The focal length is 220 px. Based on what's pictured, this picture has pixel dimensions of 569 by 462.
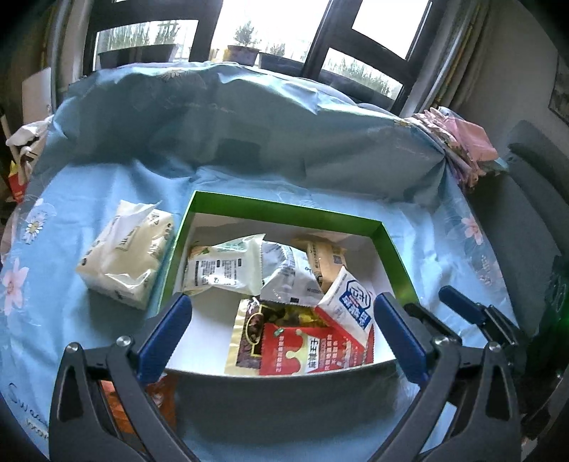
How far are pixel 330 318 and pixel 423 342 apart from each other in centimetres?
14.7

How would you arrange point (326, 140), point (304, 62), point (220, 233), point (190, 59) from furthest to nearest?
1. point (304, 62)
2. point (190, 59)
3. point (326, 140)
4. point (220, 233)

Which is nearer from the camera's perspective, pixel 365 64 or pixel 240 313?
pixel 240 313

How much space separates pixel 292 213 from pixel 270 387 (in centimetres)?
21.0

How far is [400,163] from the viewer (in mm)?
534

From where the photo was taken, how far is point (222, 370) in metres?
0.179

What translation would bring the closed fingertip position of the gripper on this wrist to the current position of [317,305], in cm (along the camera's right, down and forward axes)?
(3.2, 3.7, 7.5)

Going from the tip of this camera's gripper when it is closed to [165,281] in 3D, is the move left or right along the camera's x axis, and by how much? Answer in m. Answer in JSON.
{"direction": "left", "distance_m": 0.099}

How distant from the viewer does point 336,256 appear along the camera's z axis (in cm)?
28.8

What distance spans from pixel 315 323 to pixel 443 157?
2.385 feet

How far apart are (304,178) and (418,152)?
39.6cm

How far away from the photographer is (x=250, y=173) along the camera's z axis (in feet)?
1.386

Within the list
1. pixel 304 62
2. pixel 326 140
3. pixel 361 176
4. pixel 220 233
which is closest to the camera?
pixel 220 233

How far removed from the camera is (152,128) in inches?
14.10

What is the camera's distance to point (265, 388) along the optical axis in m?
0.176

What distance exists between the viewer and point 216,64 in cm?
36.4

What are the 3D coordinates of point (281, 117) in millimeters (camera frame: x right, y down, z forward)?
(-8, -247, 424)

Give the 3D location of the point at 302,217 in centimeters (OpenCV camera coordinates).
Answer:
(2.3, -2.0, 29.0)

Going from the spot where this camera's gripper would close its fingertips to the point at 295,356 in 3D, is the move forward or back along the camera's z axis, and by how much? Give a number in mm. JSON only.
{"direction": "forward", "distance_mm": 54}

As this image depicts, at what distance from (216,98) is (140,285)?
388 millimetres

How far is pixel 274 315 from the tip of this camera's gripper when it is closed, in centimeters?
9.2

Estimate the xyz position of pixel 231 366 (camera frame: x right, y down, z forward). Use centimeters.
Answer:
(-4.9, 12.2, 16.6)

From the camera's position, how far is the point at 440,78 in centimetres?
75.7

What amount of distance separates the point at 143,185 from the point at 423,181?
72.4 centimetres

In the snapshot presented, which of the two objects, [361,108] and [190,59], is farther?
[190,59]

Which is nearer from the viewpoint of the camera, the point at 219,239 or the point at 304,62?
the point at 219,239

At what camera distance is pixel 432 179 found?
0.569 metres
